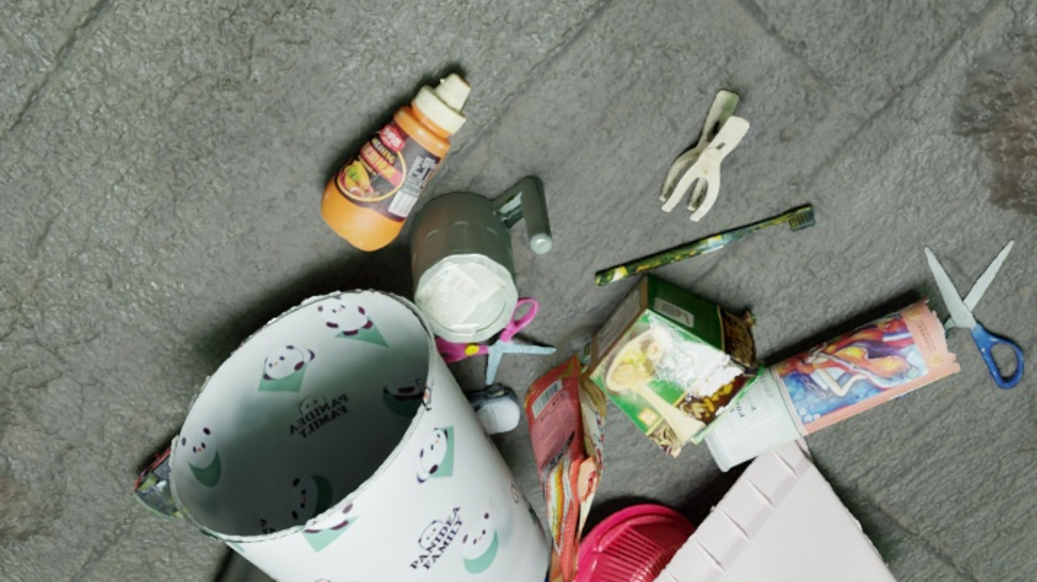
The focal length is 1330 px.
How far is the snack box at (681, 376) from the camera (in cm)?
110.5
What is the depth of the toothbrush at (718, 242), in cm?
109.8
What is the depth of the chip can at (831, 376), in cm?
114.2
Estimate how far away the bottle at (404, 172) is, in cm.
101.7
